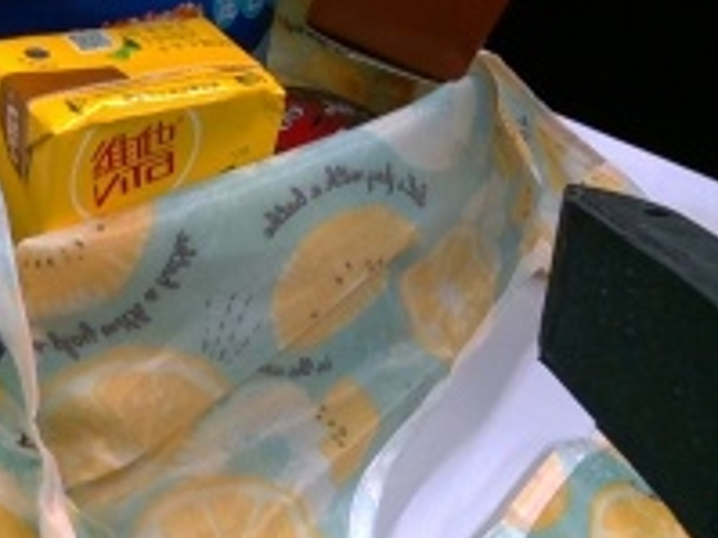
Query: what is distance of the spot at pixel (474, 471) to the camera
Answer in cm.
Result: 25.3 cm
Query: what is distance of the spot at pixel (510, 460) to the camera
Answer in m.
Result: 0.261 m
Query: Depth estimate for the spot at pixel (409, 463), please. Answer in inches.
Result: 9.4 in
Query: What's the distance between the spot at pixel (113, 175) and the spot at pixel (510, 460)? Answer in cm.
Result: 16.1 cm
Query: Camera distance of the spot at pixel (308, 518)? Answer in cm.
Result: 20.2 cm
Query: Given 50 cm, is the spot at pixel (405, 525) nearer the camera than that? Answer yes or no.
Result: yes
